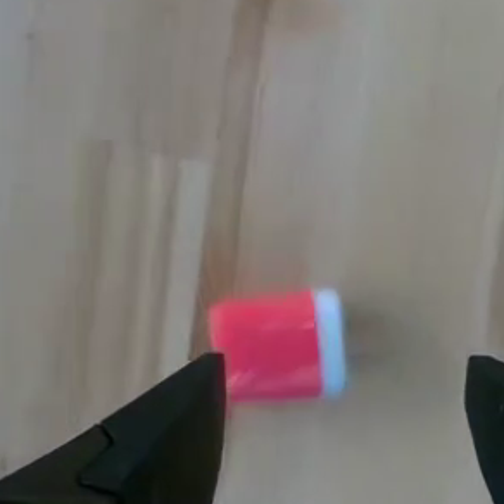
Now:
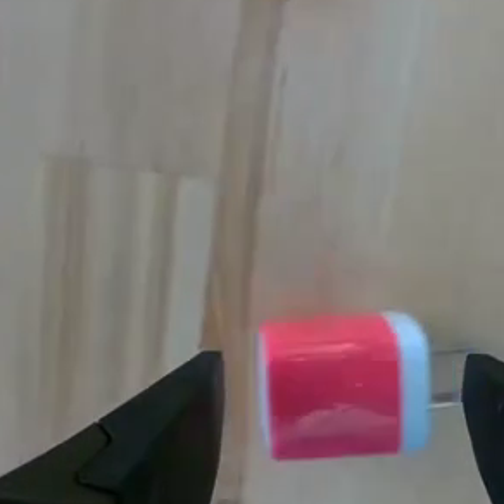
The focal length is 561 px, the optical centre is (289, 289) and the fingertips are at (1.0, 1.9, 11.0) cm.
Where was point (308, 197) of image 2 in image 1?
[283, 186]
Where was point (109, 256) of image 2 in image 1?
[125, 230]
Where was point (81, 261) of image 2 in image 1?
[104, 234]
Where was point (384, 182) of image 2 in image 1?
[344, 173]
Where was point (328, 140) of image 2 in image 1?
[301, 138]
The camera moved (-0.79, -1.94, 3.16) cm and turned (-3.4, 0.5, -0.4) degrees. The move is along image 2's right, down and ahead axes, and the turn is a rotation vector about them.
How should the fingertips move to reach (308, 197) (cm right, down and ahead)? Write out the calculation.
In image 1: (283, 186)
Lens distortion: small
Corrected for the turn = (283, 186) rotated by (3.4, -0.5, 0.4) degrees = (279, 151)
Shift in y = 151 - 197 = -46 px
Pixels from centre = 151 - 289 = -138 px
Depth = (focal length × move down - pixels from centre × move ahead) / shift = (561 × (-1.94) - (-138) × 3.16) / (-46) = (-1088.34 - (-436.08)) / (-46) = -652.26 / (-46) = 14.2 cm
Right of the camera = (x - centre x) × depth / focal length = (308 - 289) × 14.2 / 561 = 0.5 cm
Down from the camera = (y - centre y) × depth / focal length = (197 - 289) × 14.2 / 561 = -2.3 cm
Offset = (right, down, depth) - fingertips = (0.5, -2.3, 14.2) - (1.0, 1.9, 11.0) = (-0.5, -4.2, 3.2) cm
Would closing now pinch that exact spot? no
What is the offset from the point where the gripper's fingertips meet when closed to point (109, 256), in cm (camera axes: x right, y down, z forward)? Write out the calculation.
In image 1: (125, 230)
Lens distortion: small
Corrected for the turn = (125, 230) rotated by (3.4, -0.5, 0.4) degrees = (119, 195)
Shift in y = 195 - 256 = -61 px
Pixels from centre = 195 - 289 = -94 px
Depth = (focal length × move down - pixels from centre × move ahead) / shift = (561 × (-1.94) - (-94) × 3.16) / (-61) = (-1088.34 - (-297.04)) / (-61) = -791.3 / (-61) = 13.0 cm
Right of the camera = (x - centre x) × depth / focal length = (109 - 289) × 13.0 / 561 = -4.2 cm
Down from the camera = (y - centre y) × depth / focal length = (256 - 289) × 13.0 / 561 = -0.8 cm
Offset = (right, down, depth) - fingertips = (-4.2, -0.8, 13.0) - (1.0, 1.9, 11.0) = (-5.2, -2.7, 2.0) cm
Would closing now pinch that exact spot? no
